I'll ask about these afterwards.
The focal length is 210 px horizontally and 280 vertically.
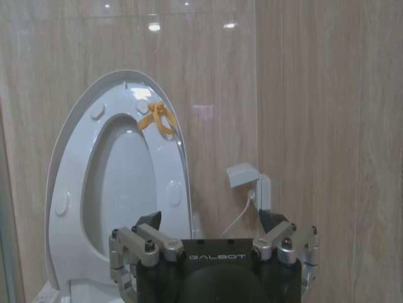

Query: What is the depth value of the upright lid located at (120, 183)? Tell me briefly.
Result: Depth: 57.4 cm.
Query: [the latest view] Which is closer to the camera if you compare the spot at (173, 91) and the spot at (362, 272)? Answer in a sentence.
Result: The spot at (362, 272) is nearer.
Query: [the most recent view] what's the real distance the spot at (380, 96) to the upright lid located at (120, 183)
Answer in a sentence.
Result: It comes to 58.1 cm.
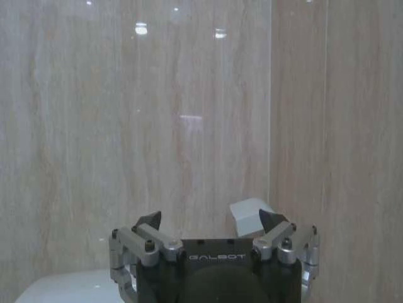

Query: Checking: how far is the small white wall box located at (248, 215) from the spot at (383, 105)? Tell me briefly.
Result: Around 31.4 cm.
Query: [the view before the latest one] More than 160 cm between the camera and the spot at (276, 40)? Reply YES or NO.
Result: NO
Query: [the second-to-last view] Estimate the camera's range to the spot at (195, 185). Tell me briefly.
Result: 86.6 cm.
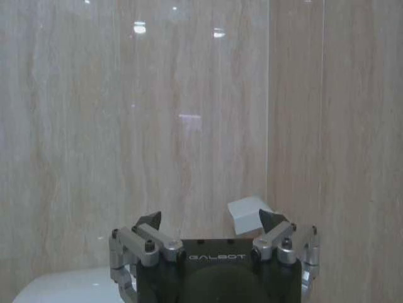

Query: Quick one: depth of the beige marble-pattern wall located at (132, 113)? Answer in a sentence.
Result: The beige marble-pattern wall located at (132, 113) sits about 60.7 cm away.
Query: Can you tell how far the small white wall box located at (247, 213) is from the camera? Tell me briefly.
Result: Estimated at 52.4 cm.
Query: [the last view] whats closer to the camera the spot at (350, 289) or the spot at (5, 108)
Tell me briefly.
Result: The spot at (350, 289), by the look of it.
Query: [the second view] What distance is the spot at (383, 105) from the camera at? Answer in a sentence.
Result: It's 30.3 cm away.
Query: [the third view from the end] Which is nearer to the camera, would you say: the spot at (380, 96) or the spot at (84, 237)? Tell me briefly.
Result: the spot at (380, 96)
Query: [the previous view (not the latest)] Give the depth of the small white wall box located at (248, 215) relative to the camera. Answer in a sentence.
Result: I'd estimate 51.9 cm.
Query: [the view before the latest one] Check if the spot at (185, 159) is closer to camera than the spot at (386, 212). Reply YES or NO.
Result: NO
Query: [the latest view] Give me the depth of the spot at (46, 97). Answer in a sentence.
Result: The depth is 57.8 cm.
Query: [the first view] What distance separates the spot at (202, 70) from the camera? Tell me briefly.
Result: About 84.3 cm from the camera.
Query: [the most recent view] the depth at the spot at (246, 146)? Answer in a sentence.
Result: It's about 65.6 cm away.
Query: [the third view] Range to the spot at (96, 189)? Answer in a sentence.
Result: Its depth is about 59.9 cm.
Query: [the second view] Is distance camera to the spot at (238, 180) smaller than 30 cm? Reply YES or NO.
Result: NO
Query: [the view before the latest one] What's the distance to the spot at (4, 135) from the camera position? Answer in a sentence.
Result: It's 56.7 cm away.
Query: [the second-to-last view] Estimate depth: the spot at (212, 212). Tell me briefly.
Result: Estimated at 64.1 cm.
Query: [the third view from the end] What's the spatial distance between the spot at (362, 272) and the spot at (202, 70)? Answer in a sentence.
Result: The distance is about 70.3 cm.
